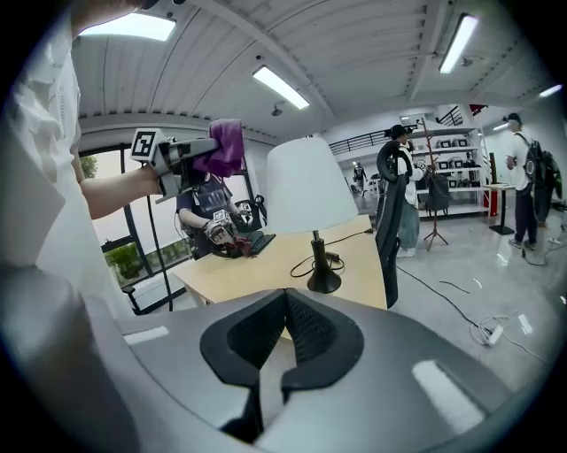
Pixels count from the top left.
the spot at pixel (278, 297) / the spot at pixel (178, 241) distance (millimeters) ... 2666
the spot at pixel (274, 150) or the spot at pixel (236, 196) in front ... spot at pixel (274, 150)
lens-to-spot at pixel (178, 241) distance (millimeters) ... 1977
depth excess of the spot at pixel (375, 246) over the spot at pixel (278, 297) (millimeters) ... 376
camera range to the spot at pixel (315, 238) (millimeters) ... 330
